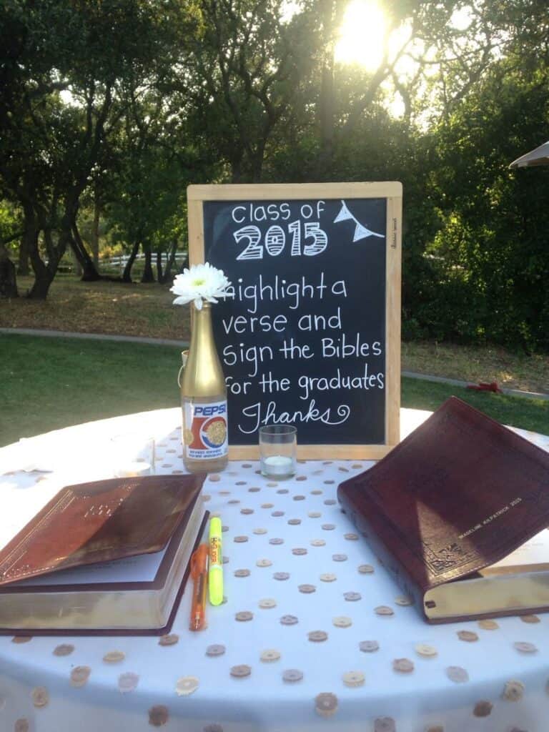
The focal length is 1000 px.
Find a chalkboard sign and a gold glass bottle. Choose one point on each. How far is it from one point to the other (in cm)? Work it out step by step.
Chalkboard sign: pixel (306, 312), depth ~ 141.9 cm
Gold glass bottle: pixel (204, 399), depth ~ 128.4 cm
Difference across the image ~ 17.9 cm
Depth difference = 141.9 - 128.4 = 13.5 cm
Distance = sqrt(difference across the image**2 + depth difference**2) = sqrt(17.9**2 + 13.5**2) = 22.4 cm
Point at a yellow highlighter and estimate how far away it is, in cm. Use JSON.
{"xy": [215, 562], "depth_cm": 103.7}
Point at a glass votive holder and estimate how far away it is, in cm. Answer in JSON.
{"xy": [277, 451], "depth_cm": 132.4}
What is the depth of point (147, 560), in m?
0.99
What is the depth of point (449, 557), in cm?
100.0
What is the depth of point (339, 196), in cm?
139.4
